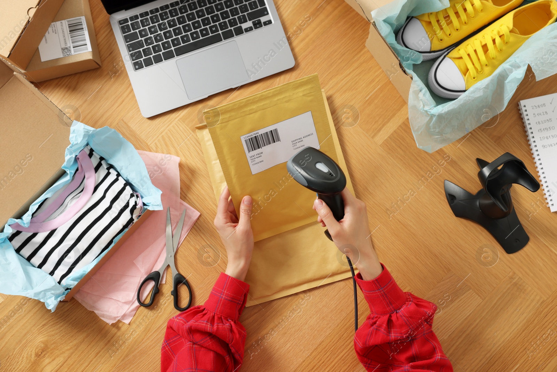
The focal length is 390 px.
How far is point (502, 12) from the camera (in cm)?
59.4
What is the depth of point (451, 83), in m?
0.587
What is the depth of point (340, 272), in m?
0.591
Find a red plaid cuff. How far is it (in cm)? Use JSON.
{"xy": [382, 293], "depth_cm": 53.8}
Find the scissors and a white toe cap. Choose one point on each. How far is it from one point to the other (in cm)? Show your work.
Scissors: pixel (166, 263), depth ~ 59.0 cm
White toe cap: pixel (449, 76), depth ~ 58.8 cm
Difference across the image ~ 51.2 cm
Depth difference = 59.0 - 58.8 = 0.2 cm
Straight-line distance = sqrt(difference across the image**2 + depth difference**2) = sqrt(51.2**2 + 0.2**2) = 51.2 cm
